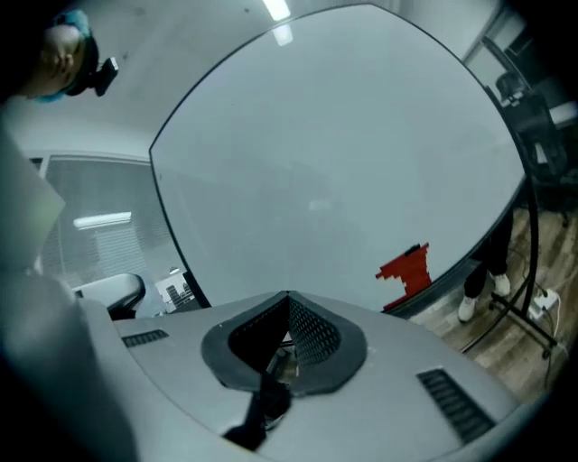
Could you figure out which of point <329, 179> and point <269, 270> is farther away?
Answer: point <269, 270>
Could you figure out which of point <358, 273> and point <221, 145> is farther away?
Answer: point <221, 145>
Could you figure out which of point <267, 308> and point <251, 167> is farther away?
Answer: point <251, 167>
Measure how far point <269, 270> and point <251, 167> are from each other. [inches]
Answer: 8.3
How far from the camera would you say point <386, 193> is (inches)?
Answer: 7.6
